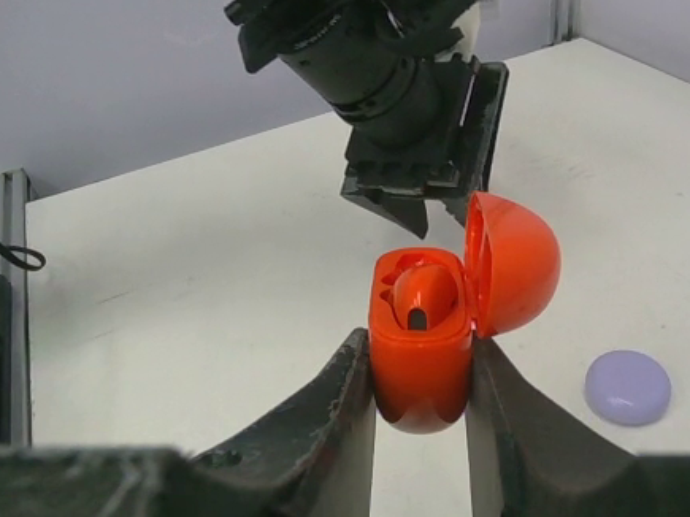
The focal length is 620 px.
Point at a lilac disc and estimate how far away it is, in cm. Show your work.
Location: (625, 381)
Edge pixels: (586, 388), (670, 388)
Span in the image = 670 - 586 = 84 px
Real span ≈ 4.8 cm
Depth = focal length * real span / span in the image = 620 * 4.8 / 84 = 35.4 cm
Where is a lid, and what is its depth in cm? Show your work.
Location: (513, 251)
Edge pixels: (465, 264), (559, 264)
Span in the image = 559 - 465 = 94 px
Real span ≈ 1.9 cm
Depth = focal length * real span / span in the image = 620 * 1.9 / 94 = 12.5 cm
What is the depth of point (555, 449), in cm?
7.9
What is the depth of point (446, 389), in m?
0.118
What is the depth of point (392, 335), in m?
0.115
